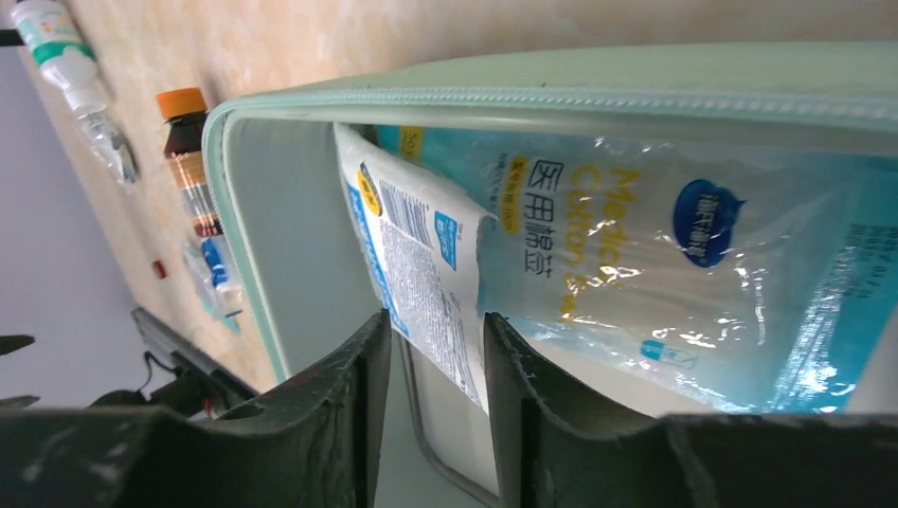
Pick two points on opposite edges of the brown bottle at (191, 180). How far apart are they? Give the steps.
Real size ≈ 10.1 cm
Edge pixels: (179, 89), (199, 236)
Apparent size = √((199 − 179)² + (236 − 89)²) = 148 px
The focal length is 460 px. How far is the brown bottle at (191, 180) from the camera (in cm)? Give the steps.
Distance from the camera = focal length × real size ÷ apparent size = 460 × 10.1 ÷ 148 = 31.4 cm
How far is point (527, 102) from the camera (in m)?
0.08
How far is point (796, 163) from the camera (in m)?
0.10
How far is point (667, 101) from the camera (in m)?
0.06
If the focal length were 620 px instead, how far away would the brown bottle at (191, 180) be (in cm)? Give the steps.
Distance from the camera = focal length × real size ÷ apparent size = 620 × 10.1 ÷ 148 = 42.3 cm
